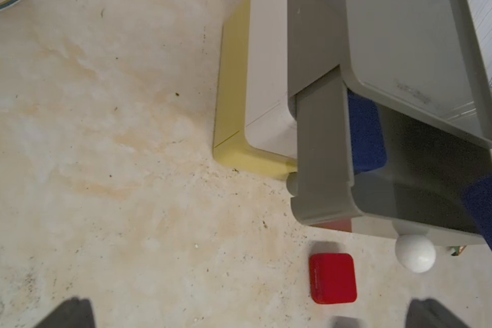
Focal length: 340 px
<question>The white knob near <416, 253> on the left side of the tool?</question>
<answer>Nope</answer>
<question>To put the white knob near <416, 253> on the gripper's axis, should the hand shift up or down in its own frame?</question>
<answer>Shift down.</answer>
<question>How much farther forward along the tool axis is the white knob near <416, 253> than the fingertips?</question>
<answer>12.4 centimeters along the approach axis.</answer>
